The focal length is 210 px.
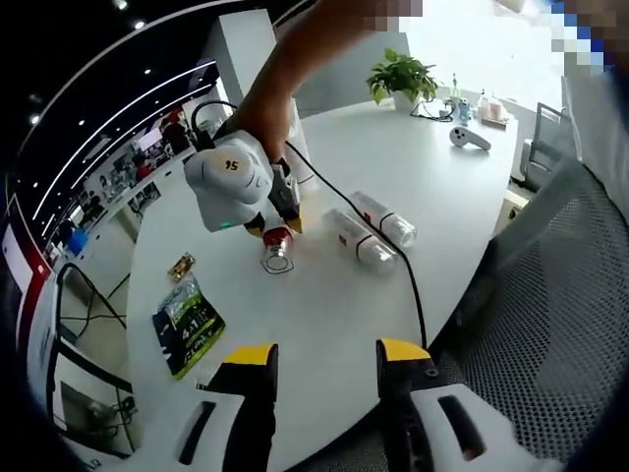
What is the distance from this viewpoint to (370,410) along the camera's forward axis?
0.13m

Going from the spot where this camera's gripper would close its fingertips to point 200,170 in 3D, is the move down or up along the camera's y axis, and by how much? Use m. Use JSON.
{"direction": "up", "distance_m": 0.105}

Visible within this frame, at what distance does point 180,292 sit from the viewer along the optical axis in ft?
0.92

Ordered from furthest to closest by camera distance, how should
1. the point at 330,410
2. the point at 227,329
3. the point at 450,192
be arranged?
the point at 450,192
the point at 227,329
the point at 330,410

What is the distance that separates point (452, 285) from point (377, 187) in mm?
231

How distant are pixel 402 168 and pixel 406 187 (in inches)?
3.27

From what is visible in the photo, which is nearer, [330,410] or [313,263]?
[330,410]

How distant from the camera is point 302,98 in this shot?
2809 millimetres

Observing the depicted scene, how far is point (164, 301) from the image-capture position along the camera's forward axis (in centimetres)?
27.6

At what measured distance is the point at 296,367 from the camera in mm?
177

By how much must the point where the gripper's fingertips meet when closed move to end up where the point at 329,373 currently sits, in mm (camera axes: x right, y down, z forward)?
(8, 65, 43)

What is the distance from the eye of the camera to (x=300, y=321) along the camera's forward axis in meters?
0.21

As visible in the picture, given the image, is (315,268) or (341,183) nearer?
(315,268)

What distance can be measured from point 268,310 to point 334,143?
56.2 cm

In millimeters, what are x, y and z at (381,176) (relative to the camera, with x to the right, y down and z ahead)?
(117, -146, 393)

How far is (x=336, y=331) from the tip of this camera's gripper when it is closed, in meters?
0.08

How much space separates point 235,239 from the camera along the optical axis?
34.5 centimetres

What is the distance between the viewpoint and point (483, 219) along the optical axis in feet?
0.83

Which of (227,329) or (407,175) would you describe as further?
(407,175)

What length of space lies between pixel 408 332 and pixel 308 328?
0.10 m

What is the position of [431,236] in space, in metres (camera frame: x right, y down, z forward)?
(0.147, -0.016, 0.256)

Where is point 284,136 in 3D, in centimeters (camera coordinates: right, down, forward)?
(-4.1, -11.7, 19.2)

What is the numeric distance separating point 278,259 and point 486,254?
0.904 ft

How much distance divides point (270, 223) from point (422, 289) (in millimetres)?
227

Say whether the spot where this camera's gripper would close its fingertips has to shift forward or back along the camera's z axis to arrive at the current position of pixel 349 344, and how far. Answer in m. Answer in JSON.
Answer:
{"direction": "forward", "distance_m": 0.060}

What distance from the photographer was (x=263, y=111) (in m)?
0.16

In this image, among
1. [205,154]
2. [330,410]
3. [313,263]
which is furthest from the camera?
[313,263]
